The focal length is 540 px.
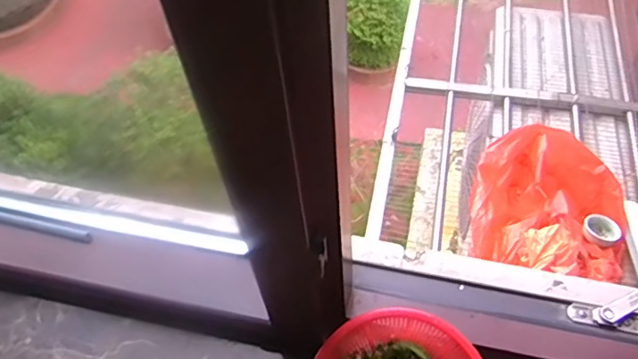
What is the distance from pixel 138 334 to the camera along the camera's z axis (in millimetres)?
621

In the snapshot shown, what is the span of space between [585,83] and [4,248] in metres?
1.155

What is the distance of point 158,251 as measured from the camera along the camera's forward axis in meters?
0.684

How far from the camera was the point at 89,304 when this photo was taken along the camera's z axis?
2.095ft

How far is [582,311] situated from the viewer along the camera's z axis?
1.901 ft

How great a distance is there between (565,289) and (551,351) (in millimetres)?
162

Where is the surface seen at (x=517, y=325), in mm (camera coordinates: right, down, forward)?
(208, 153, 564)

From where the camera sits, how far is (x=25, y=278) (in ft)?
2.083

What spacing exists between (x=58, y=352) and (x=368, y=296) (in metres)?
0.346

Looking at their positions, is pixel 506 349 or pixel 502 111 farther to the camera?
pixel 502 111

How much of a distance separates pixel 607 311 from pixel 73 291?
1.932 feet

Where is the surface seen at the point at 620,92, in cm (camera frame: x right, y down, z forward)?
(66.4, -19.1, 115.9)

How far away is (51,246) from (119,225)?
7.5 centimetres

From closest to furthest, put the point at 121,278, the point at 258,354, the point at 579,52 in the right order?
the point at 258,354, the point at 121,278, the point at 579,52

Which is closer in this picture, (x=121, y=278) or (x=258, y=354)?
(x=258, y=354)

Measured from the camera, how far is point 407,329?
554 mm

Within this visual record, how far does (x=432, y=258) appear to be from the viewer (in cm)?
72.1

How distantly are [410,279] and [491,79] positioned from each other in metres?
0.797

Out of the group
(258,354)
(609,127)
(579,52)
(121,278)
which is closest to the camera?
(258,354)

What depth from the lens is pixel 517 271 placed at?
70.1cm

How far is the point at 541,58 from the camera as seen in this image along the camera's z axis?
1263 millimetres

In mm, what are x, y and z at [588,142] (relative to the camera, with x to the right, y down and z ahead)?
(557, -76, 1094)

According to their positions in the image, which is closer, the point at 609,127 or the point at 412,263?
the point at 412,263
